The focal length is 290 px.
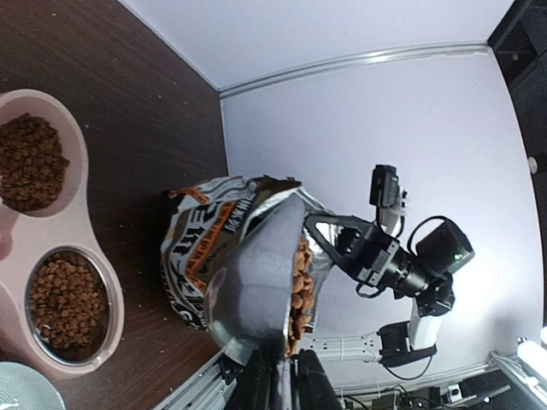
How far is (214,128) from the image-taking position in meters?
0.783

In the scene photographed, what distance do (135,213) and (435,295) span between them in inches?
18.24

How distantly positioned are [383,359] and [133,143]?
647mm

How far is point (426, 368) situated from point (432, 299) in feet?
1.555

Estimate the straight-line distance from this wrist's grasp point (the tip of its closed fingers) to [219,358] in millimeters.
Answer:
545

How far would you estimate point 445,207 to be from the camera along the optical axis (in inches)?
29.33

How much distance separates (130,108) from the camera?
0.422m

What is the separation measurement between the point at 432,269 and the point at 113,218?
439mm

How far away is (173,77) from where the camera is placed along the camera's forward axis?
1.901ft

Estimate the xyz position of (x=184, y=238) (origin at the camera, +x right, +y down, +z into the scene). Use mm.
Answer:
(-109, 29, 311)

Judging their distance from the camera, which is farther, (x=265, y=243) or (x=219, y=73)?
(x=219, y=73)

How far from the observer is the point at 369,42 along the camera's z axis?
0.744 meters

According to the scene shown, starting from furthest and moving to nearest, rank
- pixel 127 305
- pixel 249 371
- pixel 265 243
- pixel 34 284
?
1. pixel 127 305
2. pixel 34 284
3. pixel 265 243
4. pixel 249 371

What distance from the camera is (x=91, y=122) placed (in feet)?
1.091

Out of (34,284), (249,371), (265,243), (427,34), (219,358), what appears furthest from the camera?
(427,34)

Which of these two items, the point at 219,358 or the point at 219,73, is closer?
the point at 219,358

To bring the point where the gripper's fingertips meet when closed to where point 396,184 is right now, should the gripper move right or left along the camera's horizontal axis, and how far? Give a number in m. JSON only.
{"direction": "right", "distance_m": 0.140}

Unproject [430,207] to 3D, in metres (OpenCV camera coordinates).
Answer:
(0.430, -0.015, 0.756)

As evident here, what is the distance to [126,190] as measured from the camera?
39.5cm

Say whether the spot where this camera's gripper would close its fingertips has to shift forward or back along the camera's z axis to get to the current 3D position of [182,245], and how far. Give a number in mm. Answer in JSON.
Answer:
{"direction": "forward", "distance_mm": 211}

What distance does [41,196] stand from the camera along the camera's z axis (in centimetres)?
22.1

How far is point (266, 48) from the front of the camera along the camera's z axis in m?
0.715

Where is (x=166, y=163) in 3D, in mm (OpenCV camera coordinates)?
(-220, -95, 516)

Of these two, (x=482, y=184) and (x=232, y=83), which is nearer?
(x=482, y=184)

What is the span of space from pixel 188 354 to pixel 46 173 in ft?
1.257

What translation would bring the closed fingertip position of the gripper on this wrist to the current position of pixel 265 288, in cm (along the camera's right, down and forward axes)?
(-0.7, -2.7, 0.3)

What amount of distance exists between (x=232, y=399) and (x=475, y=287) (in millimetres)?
891
